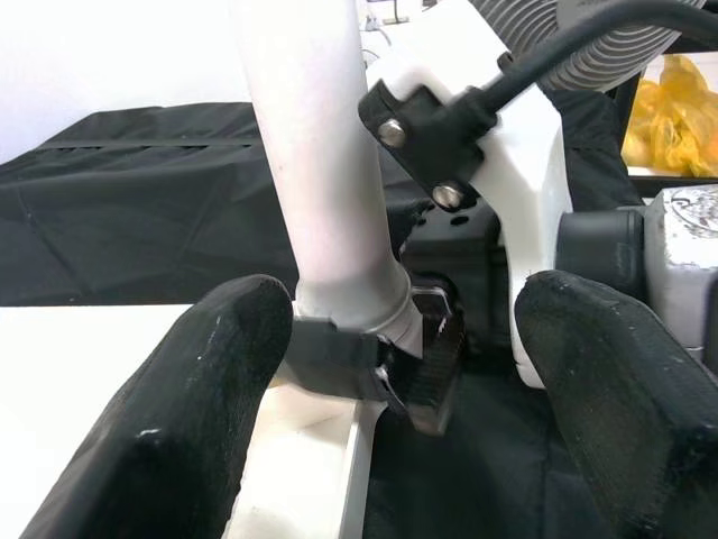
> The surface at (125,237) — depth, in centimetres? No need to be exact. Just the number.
31
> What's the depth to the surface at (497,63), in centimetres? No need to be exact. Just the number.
12
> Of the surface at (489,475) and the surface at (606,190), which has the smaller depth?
surface at (489,475)
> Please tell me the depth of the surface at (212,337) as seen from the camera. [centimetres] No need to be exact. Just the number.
7
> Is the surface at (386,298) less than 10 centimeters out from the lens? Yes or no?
no
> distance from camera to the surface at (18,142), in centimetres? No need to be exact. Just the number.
44
